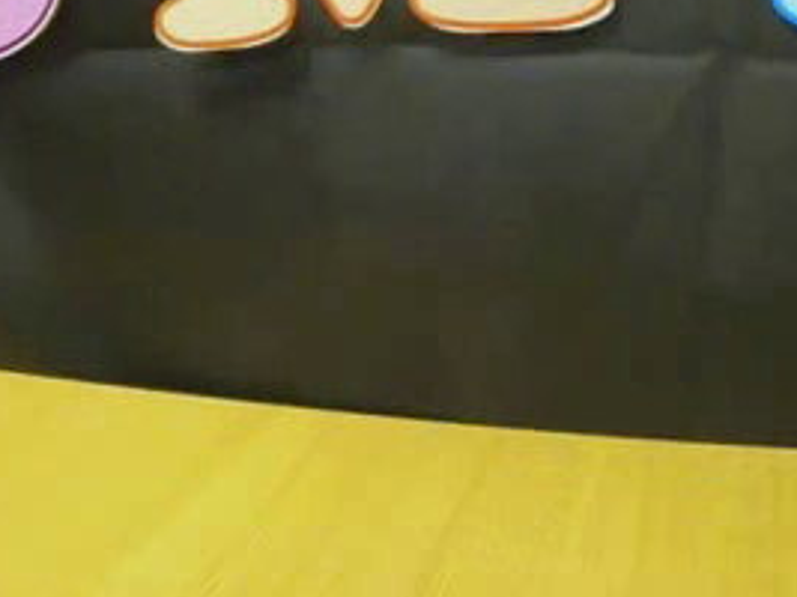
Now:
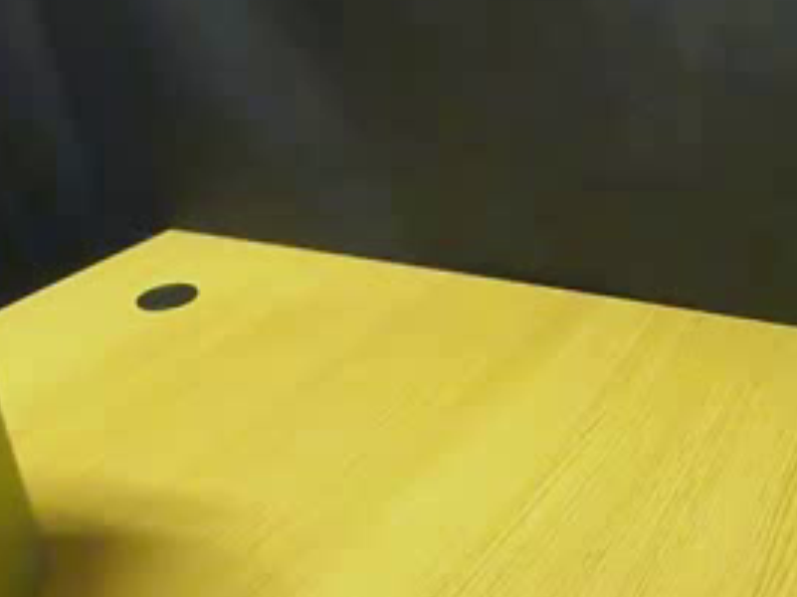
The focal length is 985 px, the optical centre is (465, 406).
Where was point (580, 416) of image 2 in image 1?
[249, 516]
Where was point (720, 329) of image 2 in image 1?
[380, 428]
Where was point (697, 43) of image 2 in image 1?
[345, 171]
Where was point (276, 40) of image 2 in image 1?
out of view
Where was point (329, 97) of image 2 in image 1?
[29, 229]
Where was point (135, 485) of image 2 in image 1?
out of view
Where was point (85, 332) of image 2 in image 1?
out of view
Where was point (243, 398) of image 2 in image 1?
out of view
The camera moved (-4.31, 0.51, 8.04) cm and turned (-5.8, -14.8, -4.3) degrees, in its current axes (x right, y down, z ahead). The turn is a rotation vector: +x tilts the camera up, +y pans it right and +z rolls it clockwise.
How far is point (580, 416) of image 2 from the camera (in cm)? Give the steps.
Match in image 1: (249, 516)
Lens distortion: too large to triangulate
Depth ~ 54.2 cm
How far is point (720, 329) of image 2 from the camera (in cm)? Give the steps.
Match in image 1: (380, 428)
Lens distortion: too large to triangulate
Depth ~ 63.5 cm
